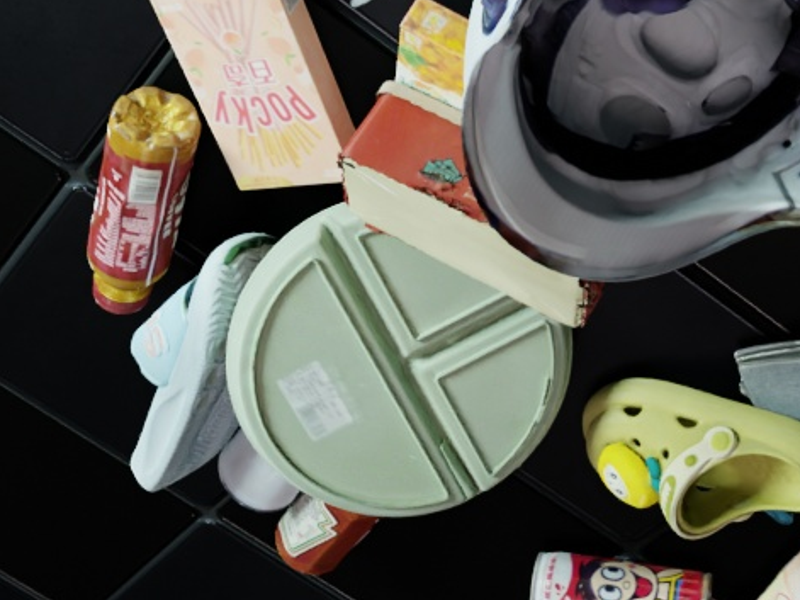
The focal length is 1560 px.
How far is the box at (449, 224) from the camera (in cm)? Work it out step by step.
Edge pixels: (342, 152), (600, 287)
Real span across the view ~ 17.3 cm
Span in pixels = sqrt((600 - 342)**2 + (287 - 152)**2) = 291 px
Distance = focal length * real span / span in pixels = 1560 * 17.3 / 291 = 92.7 cm
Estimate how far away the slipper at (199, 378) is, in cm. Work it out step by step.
Edge pixels: (216, 247), (173, 484)
Real span across the view ~ 16.9 cm
Span in pixels = sqrt((216 - 173)**2 + (484 - 247)**2) = 241 px
Distance = focal length * real span / span in pixels = 1560 * 16.9 / 241 = 109.4 cm
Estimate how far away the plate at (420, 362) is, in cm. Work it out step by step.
Edge pixels: (238, 295), (529, 455)
Real span across the view ~ 21.7 cm
Span in pixels = sqrt((529 - 238)**2 + (455 - 295)**2) = 332 px
Distance = focal length * real span / span in pixels = 1560 * 21.7 / 332 = 102.0 cm
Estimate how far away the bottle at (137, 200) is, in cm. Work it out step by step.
Edge pixels: (163, 89), (110, 312)
Real span across the view ~ 15.3 cm
Span in pixels = sqrt((163 - 110)**2 + (312 - 89)**2) = 229 px
Distance = focal length * real span / span in pixels = 1560 * 15.3 / 229 = 104.2 cm
